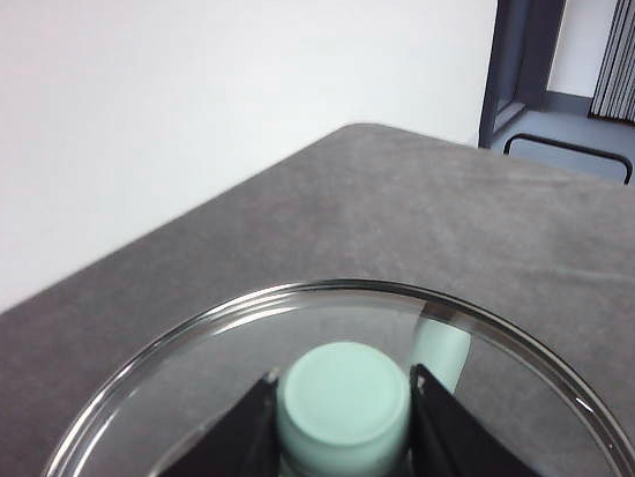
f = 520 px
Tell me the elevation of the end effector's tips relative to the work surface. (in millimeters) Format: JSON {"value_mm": 224}
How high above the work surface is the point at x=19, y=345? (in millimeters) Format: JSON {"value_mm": 0}
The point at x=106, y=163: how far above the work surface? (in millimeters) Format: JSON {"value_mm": 93}
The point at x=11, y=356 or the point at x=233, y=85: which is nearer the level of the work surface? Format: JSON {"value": "point at x=11, y=356"}
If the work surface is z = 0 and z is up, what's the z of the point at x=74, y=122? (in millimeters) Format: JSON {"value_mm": 139}
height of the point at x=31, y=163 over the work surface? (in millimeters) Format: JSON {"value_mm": 118}
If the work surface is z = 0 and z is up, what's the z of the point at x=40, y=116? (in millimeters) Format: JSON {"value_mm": 154}
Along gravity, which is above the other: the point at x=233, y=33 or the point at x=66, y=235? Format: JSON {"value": "point at x=233, y=33"}
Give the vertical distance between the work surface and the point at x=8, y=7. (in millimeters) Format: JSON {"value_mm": 239}
